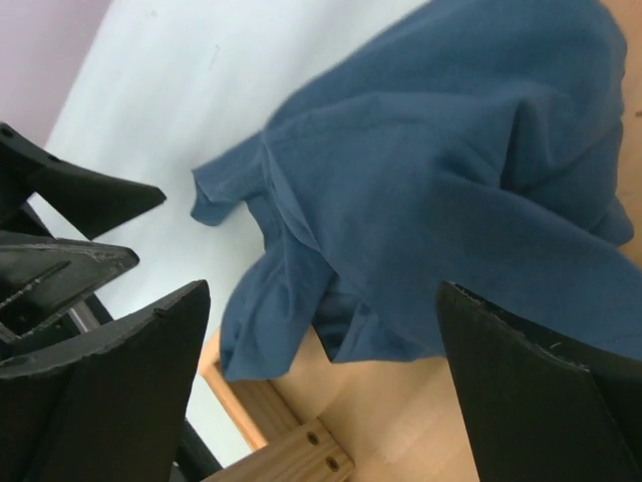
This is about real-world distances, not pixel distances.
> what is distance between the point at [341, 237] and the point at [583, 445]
150 millimeters.
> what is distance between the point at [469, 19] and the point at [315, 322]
228 millimeters.
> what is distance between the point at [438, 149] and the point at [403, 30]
66 millimeters.
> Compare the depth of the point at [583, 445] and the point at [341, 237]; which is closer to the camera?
The point at [583, 445].
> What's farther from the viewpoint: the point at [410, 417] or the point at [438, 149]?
The point at [410, 417].
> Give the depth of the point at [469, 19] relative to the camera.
182 millimeters.
